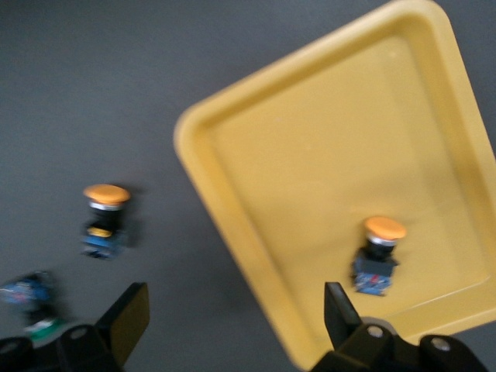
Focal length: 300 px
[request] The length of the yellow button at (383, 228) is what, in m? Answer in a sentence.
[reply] The estimate for the length of the yellow button at (383, 228) is 0.040 meters.
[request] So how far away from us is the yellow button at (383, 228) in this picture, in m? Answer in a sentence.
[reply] From the lens, the yellow button at (383, 228) is about 0.308 meters away.
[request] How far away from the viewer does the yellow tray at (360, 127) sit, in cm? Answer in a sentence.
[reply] The yellow tray at (360, 127) has a depth from the camera of 30.3 centimeters.
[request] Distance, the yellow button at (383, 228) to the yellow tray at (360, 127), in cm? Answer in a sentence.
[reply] The distance separating the yellow button at (383, 228) and the yellow tray at (360, 127) is roughly 10.6 centimeters.
